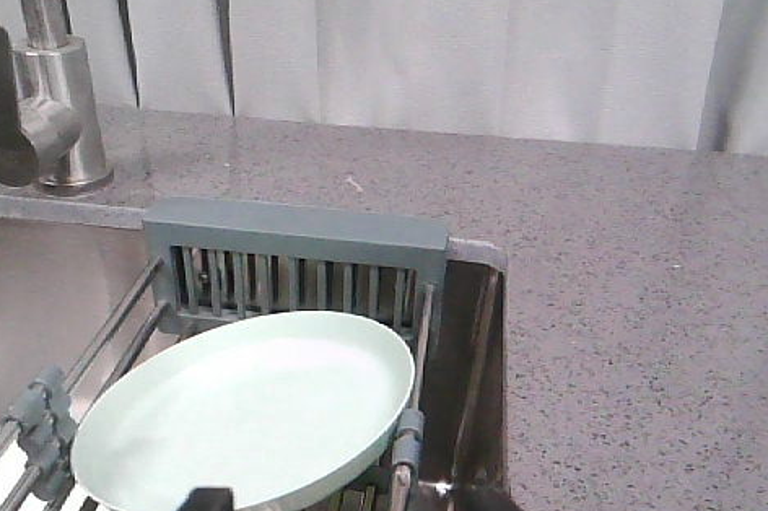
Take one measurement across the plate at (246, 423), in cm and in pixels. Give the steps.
Physical span: about 17.6 cm
Edge pixels: (76, 480), (413, 368)
Apparent span = sqrt((413 - 76)^2 + (480 - 368)^2) = 355 px
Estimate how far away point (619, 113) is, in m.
0.618
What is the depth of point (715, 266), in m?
0.476
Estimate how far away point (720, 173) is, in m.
0.584
